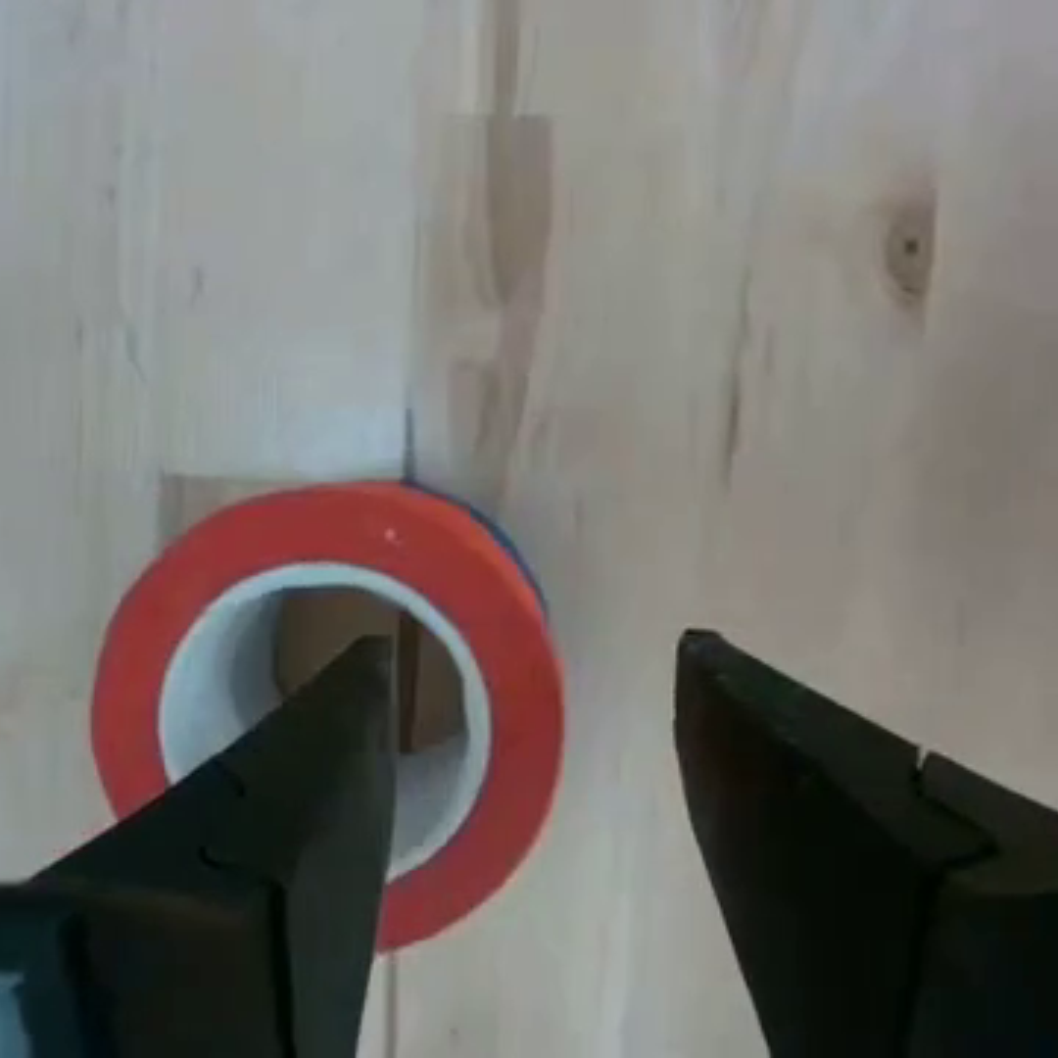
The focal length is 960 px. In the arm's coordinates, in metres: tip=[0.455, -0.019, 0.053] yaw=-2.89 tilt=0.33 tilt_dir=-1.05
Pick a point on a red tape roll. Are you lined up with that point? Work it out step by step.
Red tape roll: pixel (389, 530)
Spot straight below the gripper: (556, 671)
Offset right in the picture ≈ -0.020 m
Offset up in the picture ≈ 0.018 m
Picture right, in the arm's axes = (cos(yaw), sin(yaw)) = (cos(-2.89), sin(-2.89)) = (-0.969, -0.249)
Picture up, in the arm's axes = (-sin(yaw), cos(yaw)) = (0.249, -0.969)
Move = offset right × picture right + offset up × picture up = -0.020 × (-0.969, -0.249) + 0.018 × (0.249, -0.969) = (0.024, -0.012) m
Target = tip + move = (0.455, -0.019) + (0.024, -0.012) = (0.479, -0.031) m
Distance to move = √(0.024² + (-0.012)²) = 0.027 m
Lined up (within 0.02 m)? 0.027 ≥ 0.02, so no
